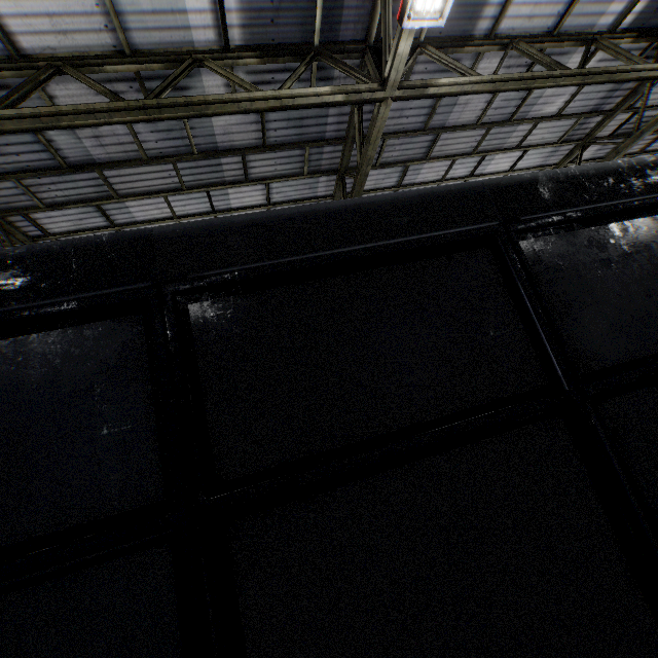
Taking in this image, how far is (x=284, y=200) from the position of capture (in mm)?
8906

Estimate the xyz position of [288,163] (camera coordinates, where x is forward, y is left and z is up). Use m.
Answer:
(7.71, 0.95, 3.87)

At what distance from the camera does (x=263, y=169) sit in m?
7.66

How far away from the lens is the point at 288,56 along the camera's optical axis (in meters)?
5.33

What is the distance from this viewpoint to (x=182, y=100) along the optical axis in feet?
15.5

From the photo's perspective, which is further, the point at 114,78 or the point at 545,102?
the point at 545,102

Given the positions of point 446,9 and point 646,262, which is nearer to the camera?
point 646,262

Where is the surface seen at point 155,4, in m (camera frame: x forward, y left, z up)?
(4.44, 2.34, 4.38)

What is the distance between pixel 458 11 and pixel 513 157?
5411mm

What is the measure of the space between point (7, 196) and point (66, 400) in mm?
7903

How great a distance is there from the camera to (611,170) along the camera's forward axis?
7.54 ft

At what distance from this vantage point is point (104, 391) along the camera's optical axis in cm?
151

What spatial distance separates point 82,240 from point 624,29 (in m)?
10.5

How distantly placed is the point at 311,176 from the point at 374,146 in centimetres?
231

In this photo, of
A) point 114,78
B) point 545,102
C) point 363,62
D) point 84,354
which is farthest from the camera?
point 545,102

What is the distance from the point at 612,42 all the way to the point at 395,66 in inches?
203

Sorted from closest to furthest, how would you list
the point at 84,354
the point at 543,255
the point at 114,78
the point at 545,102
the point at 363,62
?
the point at 84,354
the point at 543,255
the point at 114,78
the point at 363,62
the point at 545,102

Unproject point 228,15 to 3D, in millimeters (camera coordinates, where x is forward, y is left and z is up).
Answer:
(4770, 1453, 4539)

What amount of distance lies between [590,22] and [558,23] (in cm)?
78

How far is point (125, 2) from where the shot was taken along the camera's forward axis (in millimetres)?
4344

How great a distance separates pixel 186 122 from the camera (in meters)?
6.04

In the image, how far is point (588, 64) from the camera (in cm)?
729

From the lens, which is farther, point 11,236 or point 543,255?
point 11,236
